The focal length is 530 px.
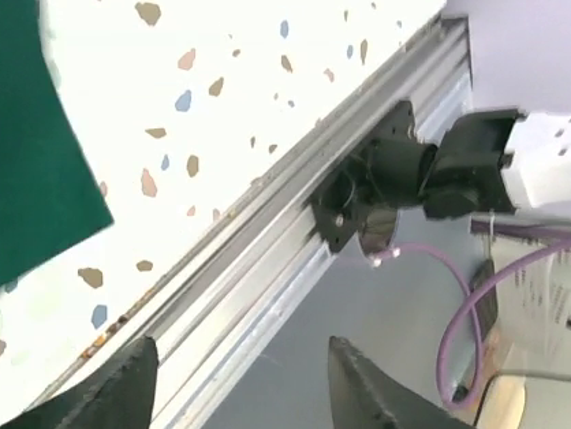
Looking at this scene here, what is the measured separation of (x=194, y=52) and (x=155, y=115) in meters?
0.053

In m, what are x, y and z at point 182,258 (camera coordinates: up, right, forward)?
(-0.031, -0.071, 0.363)

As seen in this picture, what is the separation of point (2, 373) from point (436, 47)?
0.591 metres

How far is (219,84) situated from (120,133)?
0.293ft

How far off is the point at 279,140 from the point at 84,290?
202mm

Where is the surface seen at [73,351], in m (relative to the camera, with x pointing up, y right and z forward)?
(-0.080, -0.123, 0.300)

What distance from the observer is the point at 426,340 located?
2.453ft

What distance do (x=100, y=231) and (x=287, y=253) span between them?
0.632 feet

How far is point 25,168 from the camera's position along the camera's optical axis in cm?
26.5

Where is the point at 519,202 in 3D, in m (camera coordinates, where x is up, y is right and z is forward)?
(0.009, 0.186, 0.428)

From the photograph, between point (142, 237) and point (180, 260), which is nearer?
point (142, 237)

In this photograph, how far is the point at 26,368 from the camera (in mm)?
278

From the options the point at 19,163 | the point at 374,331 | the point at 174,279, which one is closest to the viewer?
the point at 19,163

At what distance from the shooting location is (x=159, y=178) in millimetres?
339

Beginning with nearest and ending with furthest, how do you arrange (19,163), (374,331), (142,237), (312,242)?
(19,163), (142,237), (312,242), (374,331)

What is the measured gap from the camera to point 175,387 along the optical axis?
368mm

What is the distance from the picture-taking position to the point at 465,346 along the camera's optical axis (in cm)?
89.2

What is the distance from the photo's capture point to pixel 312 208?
0.481 m

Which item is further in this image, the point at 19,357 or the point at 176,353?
the point at 176,353

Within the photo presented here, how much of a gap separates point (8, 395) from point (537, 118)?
417 millimetres

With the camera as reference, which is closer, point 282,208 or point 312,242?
point 282,208

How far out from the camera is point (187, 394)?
1.239 feet

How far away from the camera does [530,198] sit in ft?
1.379
